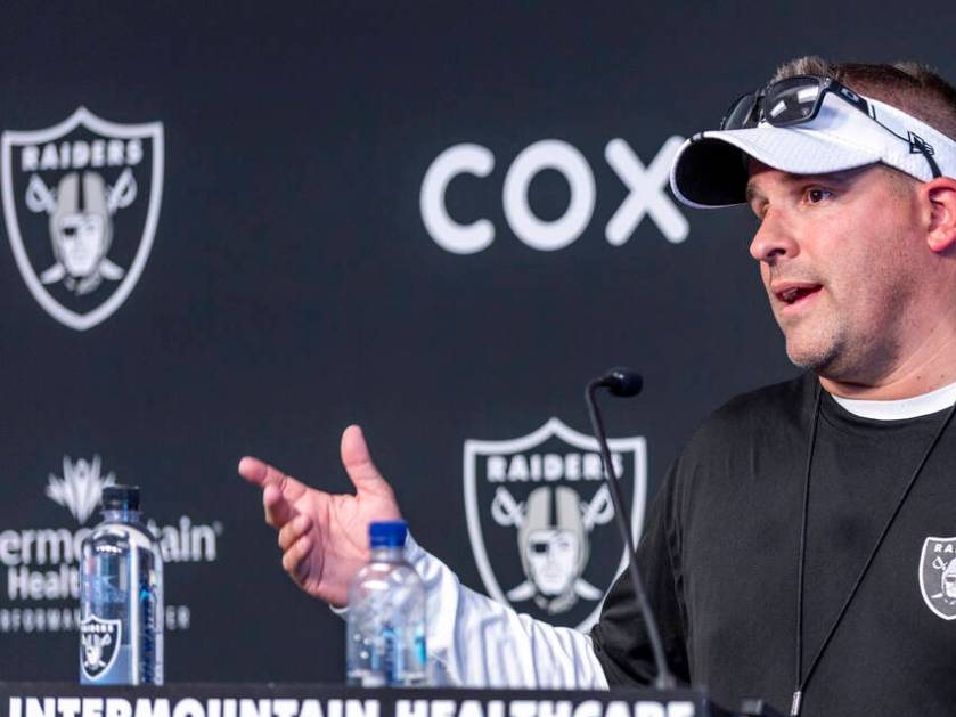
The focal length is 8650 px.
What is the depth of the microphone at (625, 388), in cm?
696.0
